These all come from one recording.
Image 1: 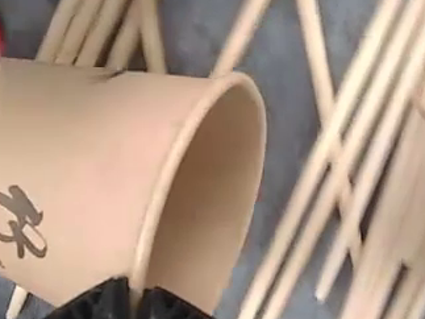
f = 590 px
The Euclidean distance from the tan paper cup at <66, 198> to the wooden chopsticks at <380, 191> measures 132 millimeters.
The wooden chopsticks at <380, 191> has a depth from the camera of 226 millimeters.
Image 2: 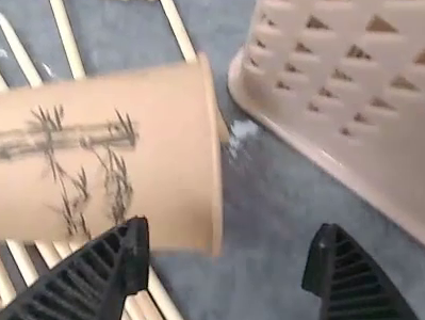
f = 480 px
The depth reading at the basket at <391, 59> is 139 millimeters.
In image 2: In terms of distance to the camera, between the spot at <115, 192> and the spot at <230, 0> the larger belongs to the spot at <230, 0>.
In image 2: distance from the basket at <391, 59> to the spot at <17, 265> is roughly 166 millimeters
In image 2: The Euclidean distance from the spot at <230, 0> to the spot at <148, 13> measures 43 millimeters.
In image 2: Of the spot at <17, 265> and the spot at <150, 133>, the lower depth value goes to the spot at <150, 133>.
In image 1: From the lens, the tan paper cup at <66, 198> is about 137 millimeters away.
